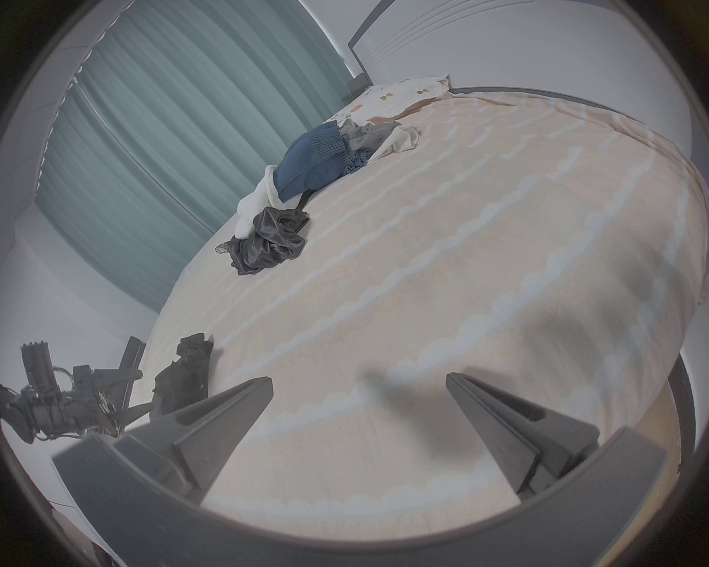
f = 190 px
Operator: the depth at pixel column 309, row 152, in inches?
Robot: 13.2
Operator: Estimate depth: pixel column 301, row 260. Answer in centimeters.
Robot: 27.6
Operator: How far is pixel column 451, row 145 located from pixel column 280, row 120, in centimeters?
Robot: 144.7
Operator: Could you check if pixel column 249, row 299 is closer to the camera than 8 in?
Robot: No.
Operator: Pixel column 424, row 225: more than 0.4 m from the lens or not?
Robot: No.
